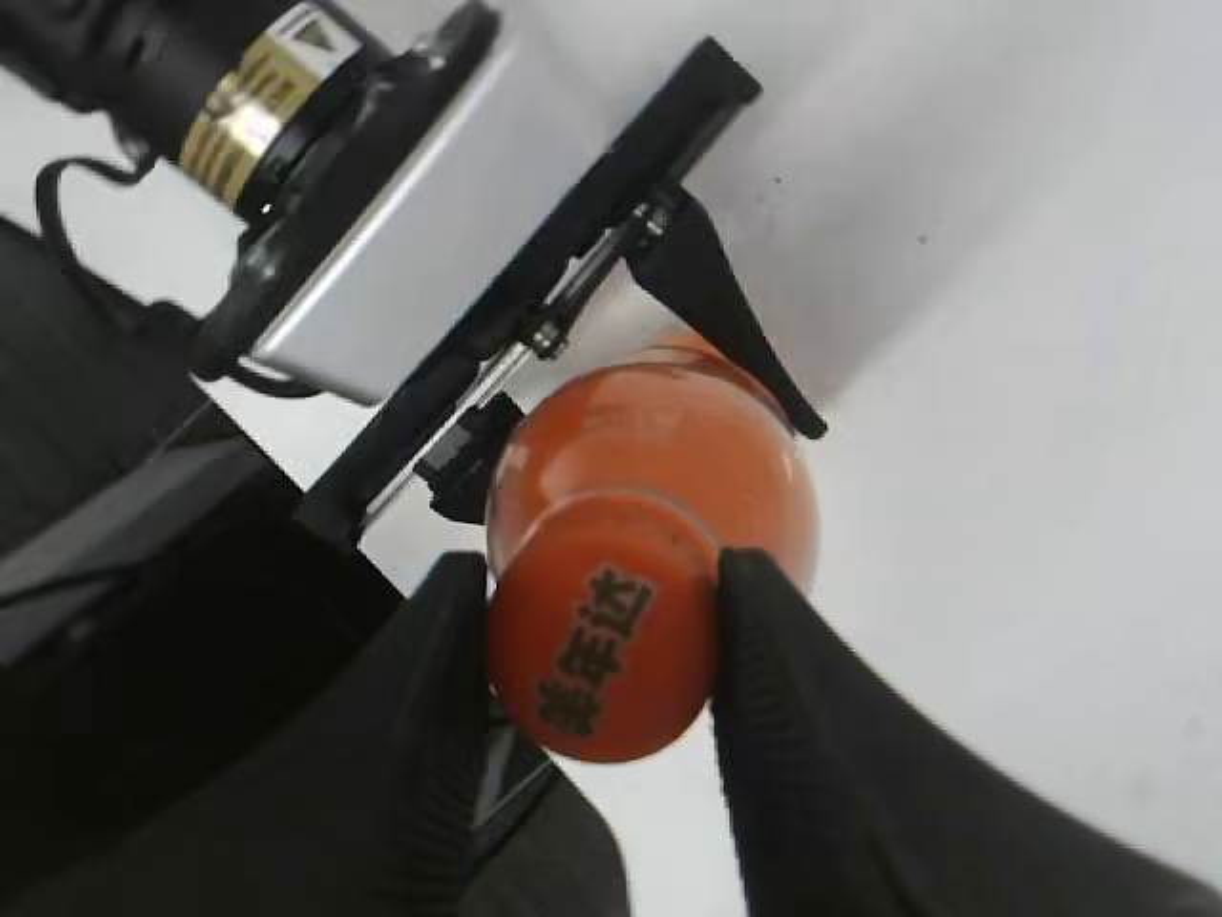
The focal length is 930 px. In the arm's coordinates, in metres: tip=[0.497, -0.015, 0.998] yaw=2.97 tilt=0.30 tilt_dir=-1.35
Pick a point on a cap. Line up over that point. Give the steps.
Cap: pixel (594, 654)
Where the gripper would land: (606, 620)
Offset right in the picture: about -0.001 m
Offset up in the picture: about -0.001 m
Picture right, in the arm's axes = (cos(yaw), sin(yaw)) = (cos(2.97), sin(2.97)) = (-0.985, 0.171)
Picture up, in the arm's axes = (-sin(yaw), cos(yaw)) = (-0.171, -0.985)
Move = offset right * picture right + offset up * picture up = -0.001 * (-0.985, 0.171) + (-0.001) * (-0.171, -0.985) = (0.001, 0.001) m
Target = tip + move = (0.497, -0.015) + (0.001, 0.001) = (0.498, -0.014) m
Length of the move = sqrt(0.001^2 + 0.001^2) = 0.001 m
Lined up already (within 0.02 m)? 0.001 < 0.02, so yes
